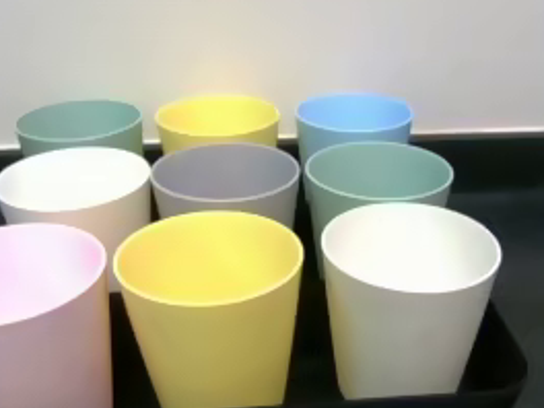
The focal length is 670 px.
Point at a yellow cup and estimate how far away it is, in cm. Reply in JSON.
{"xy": [209, 262], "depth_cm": 33.2}
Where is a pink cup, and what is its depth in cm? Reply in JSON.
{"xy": [3, 293], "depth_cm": 31.2}
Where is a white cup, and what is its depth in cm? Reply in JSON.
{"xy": [411, 256], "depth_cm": 34.6}
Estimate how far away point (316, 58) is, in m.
0.500
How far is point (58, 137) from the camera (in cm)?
45.5
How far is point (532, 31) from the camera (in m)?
0.505
